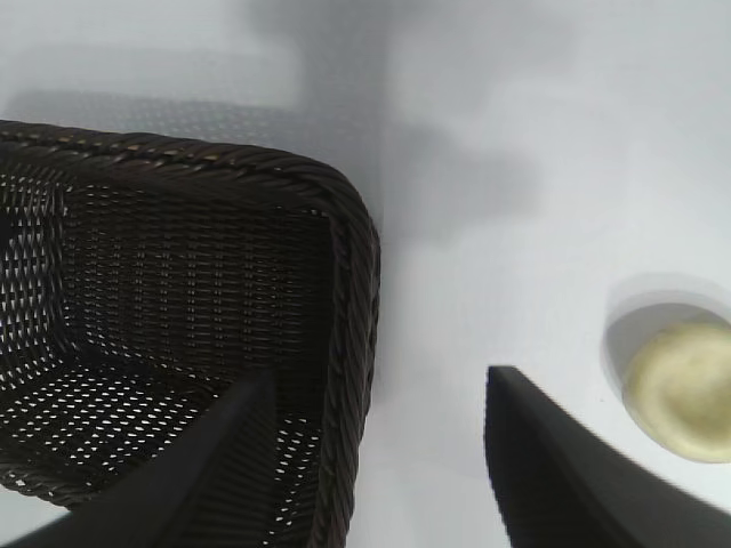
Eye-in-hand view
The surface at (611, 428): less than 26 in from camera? yes
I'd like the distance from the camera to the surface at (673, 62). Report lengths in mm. 273 mm
